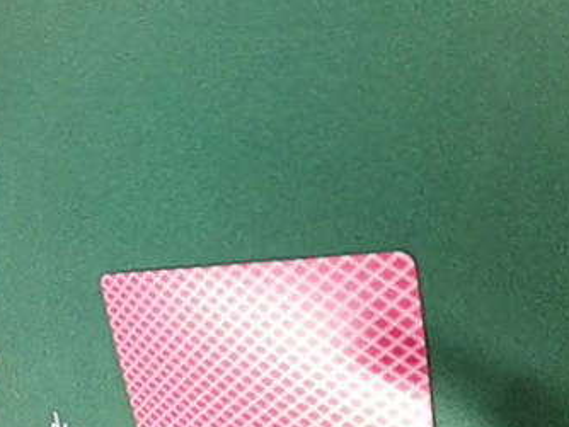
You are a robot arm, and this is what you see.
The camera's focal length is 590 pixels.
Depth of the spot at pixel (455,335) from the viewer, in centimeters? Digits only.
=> 10.6
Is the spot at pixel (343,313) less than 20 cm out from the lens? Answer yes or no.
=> yes
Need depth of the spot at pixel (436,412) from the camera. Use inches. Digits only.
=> 4.4
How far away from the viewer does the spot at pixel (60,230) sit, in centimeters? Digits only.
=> 16.1
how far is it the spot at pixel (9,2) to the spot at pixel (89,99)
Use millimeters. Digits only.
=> 50
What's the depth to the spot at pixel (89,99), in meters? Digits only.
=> 0.146
